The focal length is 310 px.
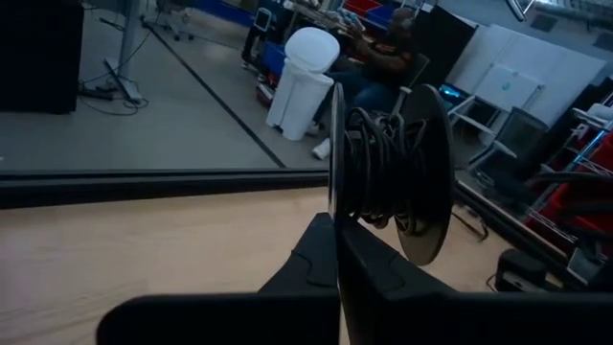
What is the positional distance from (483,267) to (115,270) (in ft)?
1.480

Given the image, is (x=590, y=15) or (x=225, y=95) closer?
(x=225, y=95)

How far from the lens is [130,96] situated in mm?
2150

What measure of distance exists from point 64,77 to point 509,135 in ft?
12.057

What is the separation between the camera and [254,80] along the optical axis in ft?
12.896

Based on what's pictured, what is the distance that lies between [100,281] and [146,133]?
190.0 centimetres

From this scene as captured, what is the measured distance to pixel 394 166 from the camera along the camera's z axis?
11.6cm

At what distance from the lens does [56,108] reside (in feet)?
5.342

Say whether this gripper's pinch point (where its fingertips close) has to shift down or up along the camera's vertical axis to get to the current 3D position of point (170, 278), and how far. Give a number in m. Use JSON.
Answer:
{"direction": "down", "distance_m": 0.055}

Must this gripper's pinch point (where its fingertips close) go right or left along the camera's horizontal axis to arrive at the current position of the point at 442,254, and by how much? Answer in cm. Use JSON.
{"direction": "right", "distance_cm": 17.3}

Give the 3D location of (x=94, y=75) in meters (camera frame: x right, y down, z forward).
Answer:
(-1.539, -0.717, 2.203)

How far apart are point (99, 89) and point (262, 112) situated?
141.2cm

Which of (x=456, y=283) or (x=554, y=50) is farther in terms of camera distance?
(x=554, y=50)

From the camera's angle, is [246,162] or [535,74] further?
[535,74]

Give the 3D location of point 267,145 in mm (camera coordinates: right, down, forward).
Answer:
(-325, -238, 2474)

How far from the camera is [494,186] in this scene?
2.871 meters

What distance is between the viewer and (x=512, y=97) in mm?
3842

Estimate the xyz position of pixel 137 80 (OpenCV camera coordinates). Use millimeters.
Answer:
(-1368, -753, 2461)

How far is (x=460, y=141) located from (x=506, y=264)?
505.4cm

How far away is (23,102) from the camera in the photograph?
152.4cm

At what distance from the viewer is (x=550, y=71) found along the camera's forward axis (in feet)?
11.753

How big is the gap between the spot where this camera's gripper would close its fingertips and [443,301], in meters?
0.071

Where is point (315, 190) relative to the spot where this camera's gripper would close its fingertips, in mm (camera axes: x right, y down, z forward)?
(0, 2, 318)

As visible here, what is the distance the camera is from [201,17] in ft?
16.568

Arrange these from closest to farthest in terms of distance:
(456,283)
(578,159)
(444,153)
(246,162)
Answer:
(444,153) → (456,283) → (578,159) → (246,162)

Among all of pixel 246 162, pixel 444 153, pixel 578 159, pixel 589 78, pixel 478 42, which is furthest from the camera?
pixel 478 42

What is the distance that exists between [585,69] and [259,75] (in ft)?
12.226
